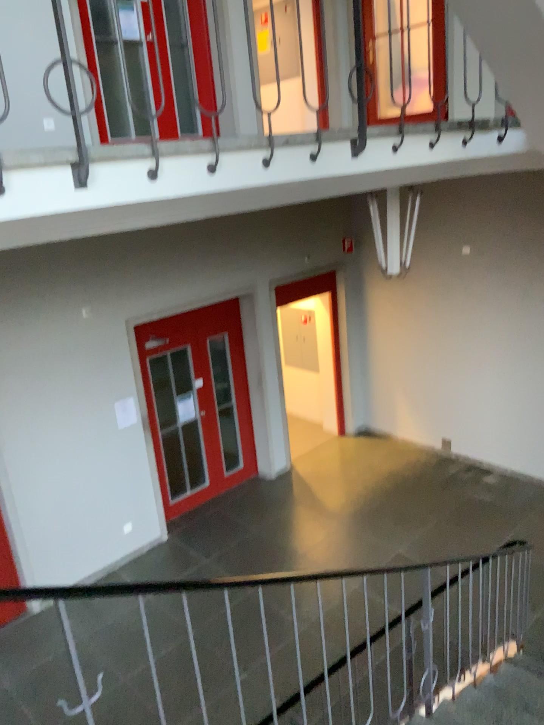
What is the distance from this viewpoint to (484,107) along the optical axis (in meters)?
3.50

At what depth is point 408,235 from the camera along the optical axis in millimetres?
4812

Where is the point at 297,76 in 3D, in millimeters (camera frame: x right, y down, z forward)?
(116, -1201, 2621)

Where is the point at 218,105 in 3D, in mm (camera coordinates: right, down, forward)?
(-209, -991, 2408)

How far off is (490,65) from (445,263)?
247 cm

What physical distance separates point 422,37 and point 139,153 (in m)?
1.73

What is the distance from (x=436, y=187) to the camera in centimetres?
460

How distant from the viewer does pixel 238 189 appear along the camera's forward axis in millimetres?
2561

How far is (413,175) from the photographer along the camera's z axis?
3389mm

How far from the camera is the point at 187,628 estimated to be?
2035mm

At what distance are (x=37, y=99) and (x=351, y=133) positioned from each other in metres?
1.54

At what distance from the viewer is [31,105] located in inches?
76.0

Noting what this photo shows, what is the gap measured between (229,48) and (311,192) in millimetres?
796

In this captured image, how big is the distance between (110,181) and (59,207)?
22 centimetres

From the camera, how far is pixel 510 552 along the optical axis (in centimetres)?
405

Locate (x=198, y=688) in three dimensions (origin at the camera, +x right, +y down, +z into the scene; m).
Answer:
(-0.31, 1.45, 2.64)

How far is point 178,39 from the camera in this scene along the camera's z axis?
222 cm
